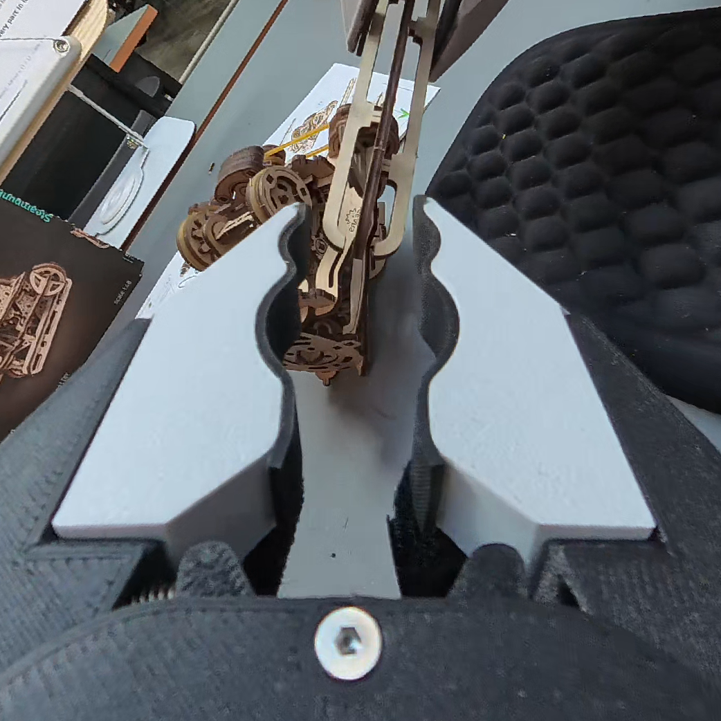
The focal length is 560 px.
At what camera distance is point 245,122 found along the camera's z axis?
1.498 ft

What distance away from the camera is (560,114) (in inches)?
7.78

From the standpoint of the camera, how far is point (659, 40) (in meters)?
0.175

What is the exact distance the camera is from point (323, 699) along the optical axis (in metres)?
0.053

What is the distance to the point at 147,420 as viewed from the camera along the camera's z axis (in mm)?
80

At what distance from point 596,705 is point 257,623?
0.030 metres

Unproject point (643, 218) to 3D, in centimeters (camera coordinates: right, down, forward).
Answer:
(8.6, -4.4, 16.2)

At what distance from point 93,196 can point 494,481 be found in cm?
146.6

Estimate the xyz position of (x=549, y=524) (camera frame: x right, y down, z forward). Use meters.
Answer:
(0.022, 0.017, 0.068)

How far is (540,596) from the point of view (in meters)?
0.071

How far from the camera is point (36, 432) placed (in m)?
0.079

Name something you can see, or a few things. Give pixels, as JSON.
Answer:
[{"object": "assembled wooden model", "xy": [234, 216]}]

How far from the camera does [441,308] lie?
10.0 centimetres
